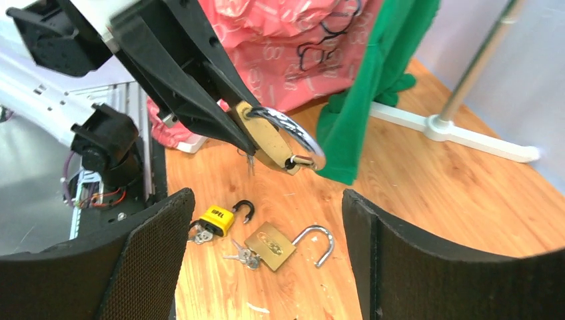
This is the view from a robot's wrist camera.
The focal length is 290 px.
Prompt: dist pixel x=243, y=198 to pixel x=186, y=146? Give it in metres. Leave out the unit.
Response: 0.156

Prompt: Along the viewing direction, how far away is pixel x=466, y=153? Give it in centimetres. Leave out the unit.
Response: 59.0

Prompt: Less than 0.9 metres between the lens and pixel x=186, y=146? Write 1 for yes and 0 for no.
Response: 1

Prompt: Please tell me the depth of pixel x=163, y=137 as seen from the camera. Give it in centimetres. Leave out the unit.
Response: 56.4

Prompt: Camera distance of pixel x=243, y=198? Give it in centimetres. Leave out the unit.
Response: 51.3

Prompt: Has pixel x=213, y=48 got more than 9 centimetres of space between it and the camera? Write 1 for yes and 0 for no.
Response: 1

